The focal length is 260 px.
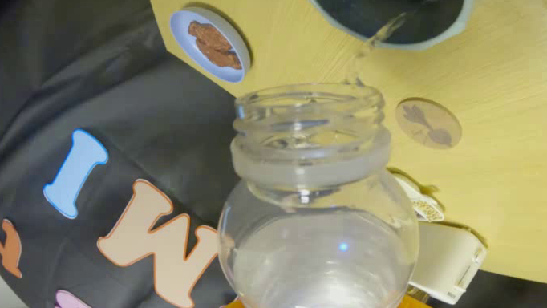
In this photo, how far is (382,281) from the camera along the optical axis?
64mm

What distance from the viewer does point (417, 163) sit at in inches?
14.77

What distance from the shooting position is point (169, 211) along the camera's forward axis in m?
0.672

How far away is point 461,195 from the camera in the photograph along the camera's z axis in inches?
13.80

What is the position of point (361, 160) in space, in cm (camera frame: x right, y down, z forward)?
(2.2, 0.2, 6.5)

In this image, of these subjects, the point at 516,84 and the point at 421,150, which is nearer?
the point at 516,84

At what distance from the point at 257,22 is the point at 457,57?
263mm

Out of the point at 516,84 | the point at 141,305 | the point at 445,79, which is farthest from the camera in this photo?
the point at 141,305

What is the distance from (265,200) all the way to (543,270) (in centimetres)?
65.7

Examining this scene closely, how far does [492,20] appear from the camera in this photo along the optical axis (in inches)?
4.76

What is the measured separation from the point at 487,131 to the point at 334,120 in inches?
10.12

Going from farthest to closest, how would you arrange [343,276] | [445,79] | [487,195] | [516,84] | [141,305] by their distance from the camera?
[141,305] → [487,195] → [445,79] → [516,84] → [343,276]

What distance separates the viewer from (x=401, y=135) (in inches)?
13.66

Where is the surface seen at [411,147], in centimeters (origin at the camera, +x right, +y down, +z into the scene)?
(20.2, -1.6, 35.4)

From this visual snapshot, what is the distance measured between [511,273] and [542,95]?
0.643 meters

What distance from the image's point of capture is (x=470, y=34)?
0.488 ft

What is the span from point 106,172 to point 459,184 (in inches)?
34.11

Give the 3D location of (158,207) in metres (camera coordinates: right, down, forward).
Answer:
(-0.326, 0.153, 0.670)

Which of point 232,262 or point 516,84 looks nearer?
point 232,262

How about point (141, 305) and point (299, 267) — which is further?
point (141, 305)

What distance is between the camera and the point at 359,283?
0.063 m

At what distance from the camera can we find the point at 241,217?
0.256 feet

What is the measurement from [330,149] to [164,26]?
22.39 inches
